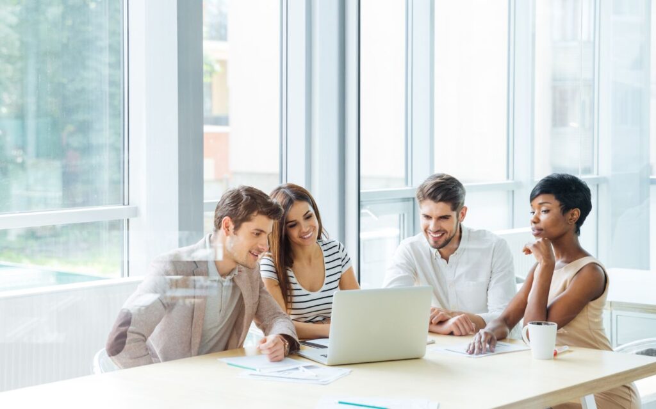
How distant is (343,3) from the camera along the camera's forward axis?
4531mm

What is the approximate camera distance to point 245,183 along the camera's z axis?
4035 millimetres

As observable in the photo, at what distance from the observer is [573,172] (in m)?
3.71

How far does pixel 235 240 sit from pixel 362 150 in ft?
6.74

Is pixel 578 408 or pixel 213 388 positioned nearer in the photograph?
pixel 213 388

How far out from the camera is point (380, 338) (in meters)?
2.39

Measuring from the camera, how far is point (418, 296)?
2.43 meters

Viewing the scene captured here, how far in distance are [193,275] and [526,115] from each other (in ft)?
6.62

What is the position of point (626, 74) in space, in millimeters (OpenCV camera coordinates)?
(1337, -582, 3561)

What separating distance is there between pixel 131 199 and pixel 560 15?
7.03 ft

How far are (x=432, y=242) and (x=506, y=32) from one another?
137 cm

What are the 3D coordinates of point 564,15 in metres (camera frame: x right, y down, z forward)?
(1.10, -0.88, 3.70)

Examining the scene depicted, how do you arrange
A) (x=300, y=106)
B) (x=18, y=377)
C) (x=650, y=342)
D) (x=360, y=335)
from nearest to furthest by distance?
(x=360, y=335) < (x=18, y=377) < (x=650, y=342) < (x=300, y=106)

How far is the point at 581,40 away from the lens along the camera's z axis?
12.0 ft

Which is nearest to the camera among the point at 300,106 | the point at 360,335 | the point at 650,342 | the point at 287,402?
the point at 287,402

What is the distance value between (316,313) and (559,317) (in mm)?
931

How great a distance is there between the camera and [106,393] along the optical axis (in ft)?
6.68

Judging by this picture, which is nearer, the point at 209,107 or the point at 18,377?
the point at 18,377

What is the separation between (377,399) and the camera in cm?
198

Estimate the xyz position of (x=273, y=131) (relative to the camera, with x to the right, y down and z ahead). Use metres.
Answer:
(-0.30, -0.40, 4.38)

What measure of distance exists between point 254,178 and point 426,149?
1.03 meters

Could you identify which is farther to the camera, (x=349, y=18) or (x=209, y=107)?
(x=349, y=18)

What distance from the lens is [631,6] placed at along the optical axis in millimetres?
3537
